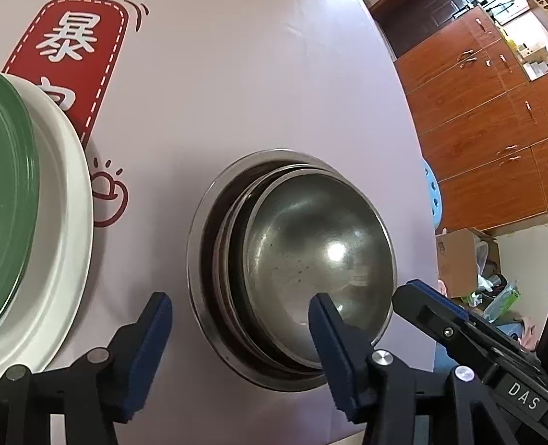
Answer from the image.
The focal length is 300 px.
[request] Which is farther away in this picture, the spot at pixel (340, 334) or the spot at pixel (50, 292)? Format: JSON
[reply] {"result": "spot at pixel (50, 292)"}
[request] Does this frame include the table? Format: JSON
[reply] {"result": true}
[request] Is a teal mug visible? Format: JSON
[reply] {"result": false}
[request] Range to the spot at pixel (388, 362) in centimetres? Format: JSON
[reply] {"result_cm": 7.5}
